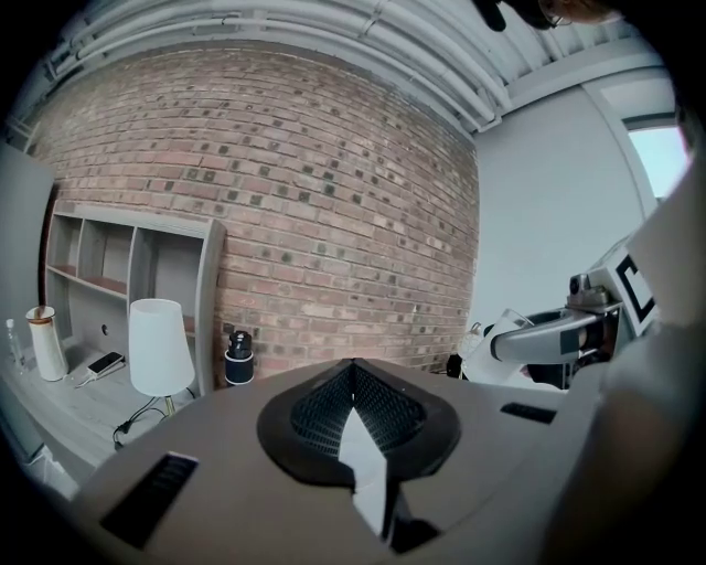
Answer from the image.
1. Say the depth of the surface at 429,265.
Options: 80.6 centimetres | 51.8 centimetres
80.6 centimetres
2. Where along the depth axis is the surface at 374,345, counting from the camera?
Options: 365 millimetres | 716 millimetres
716 millimetres
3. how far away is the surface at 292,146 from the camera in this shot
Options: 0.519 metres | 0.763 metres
0.519 metres
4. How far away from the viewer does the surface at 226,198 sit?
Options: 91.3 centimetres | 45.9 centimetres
45.9 centimetres
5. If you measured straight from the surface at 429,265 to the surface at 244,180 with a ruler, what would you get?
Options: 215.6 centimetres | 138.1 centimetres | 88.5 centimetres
88.5 centimetres
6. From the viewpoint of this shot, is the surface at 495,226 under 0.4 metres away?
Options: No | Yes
No
